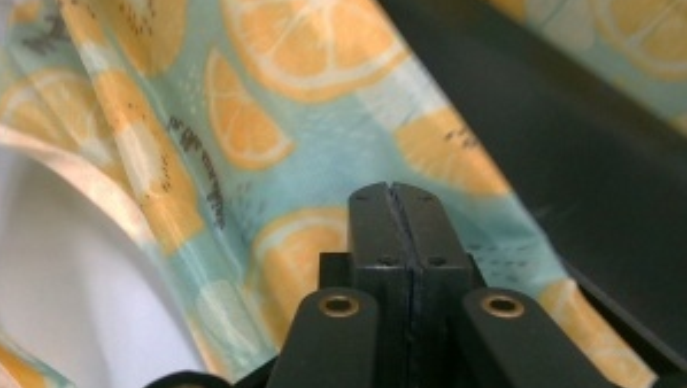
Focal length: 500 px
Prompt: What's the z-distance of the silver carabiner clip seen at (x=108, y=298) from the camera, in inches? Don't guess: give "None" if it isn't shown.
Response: None

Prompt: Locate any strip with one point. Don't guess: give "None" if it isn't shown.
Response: (x=596, y=159)

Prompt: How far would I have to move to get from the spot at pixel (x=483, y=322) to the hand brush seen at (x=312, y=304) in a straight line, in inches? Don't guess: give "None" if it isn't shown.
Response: None

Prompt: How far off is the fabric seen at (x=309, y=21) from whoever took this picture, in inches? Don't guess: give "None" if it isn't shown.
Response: 3.8

